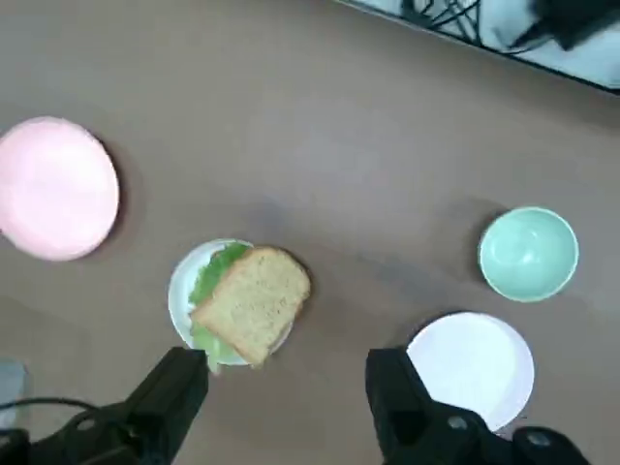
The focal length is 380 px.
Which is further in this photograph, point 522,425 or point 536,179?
point 522,425

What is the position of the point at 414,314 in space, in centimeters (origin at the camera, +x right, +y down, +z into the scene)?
(14.6, 11.2, 54.0)

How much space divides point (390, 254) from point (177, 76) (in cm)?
39.5

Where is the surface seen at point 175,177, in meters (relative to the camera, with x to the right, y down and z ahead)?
(-0.200, -0.086, 0.546)

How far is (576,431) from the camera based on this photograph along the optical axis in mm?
540

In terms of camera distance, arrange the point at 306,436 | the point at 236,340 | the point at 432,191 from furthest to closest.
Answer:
the point at 306,436 → the point at 432,191 → the point at 236,340

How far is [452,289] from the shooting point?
1.743 ft

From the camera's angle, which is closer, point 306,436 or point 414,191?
point 414,191

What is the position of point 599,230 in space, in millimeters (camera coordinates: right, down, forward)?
(391, -9, 507)

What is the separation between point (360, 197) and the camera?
0.527 meters

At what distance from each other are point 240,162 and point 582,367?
1.867 ft

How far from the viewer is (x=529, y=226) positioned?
1.633ft

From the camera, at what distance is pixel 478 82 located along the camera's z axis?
498mm

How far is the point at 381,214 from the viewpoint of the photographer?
528 millimetres

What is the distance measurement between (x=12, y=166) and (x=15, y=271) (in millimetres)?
165

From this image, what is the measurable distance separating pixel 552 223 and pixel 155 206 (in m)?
0.550

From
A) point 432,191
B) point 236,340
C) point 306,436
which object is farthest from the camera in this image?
point 306,436

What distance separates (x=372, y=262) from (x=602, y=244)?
0.313 m

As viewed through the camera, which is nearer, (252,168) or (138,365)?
(252,168)

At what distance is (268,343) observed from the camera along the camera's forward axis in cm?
48.7

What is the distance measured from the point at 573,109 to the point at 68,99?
0.707 m

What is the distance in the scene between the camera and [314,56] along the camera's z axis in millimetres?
511

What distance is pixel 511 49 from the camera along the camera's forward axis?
1.601 ft
